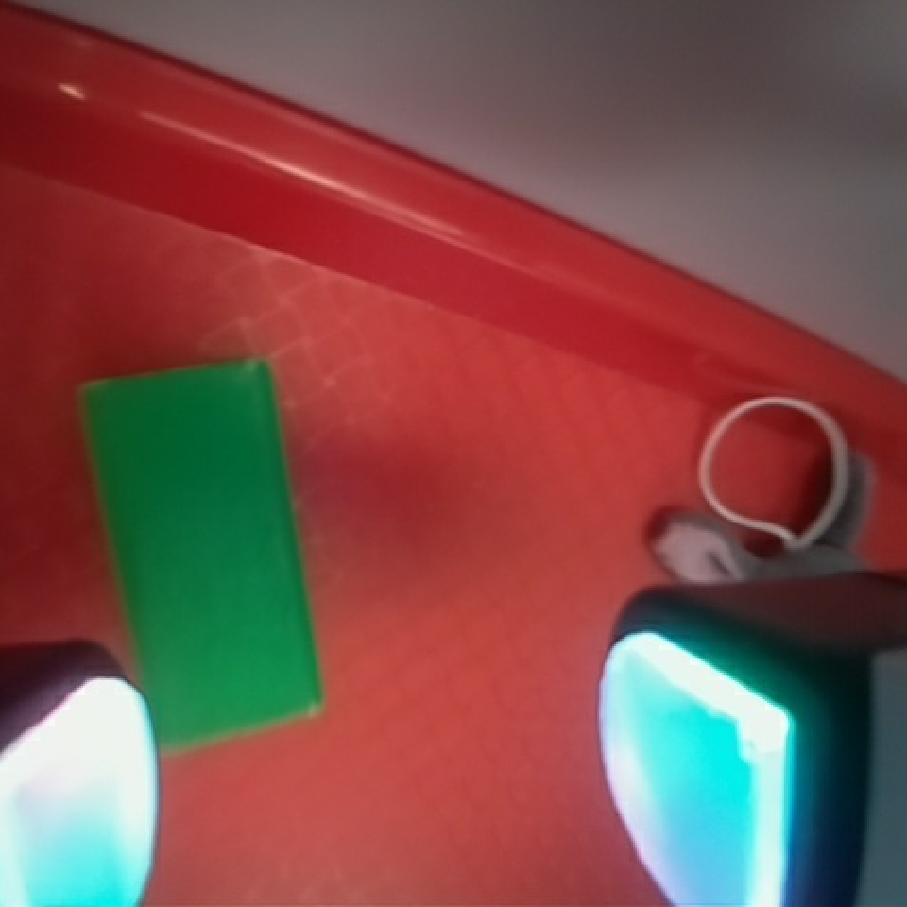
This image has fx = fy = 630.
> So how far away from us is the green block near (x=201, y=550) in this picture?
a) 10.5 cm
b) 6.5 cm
a) 10.5 cm
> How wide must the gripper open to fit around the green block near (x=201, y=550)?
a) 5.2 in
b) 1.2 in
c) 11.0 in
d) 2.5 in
b) 1.2 in
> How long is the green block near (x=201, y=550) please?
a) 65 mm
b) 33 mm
a) 65 mm
